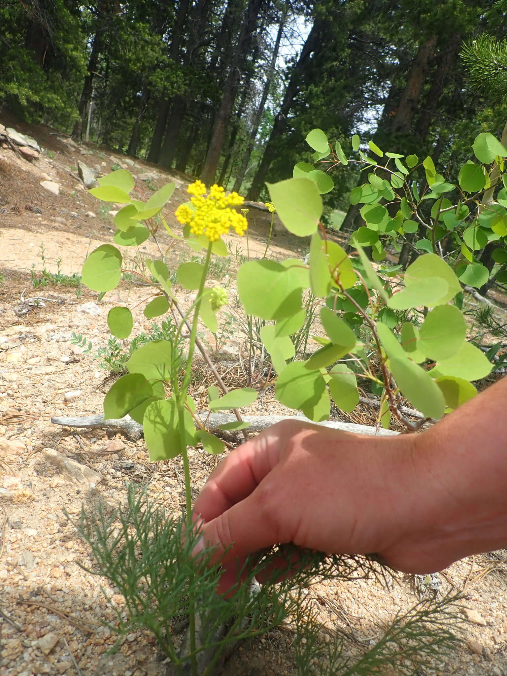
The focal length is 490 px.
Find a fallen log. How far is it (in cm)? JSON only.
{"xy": [210, 422], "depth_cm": 51.4}
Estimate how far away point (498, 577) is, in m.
0.430
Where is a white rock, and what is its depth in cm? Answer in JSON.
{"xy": [73, 468], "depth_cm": 42.3}
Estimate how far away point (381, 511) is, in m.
0.259
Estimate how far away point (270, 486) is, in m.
0.272
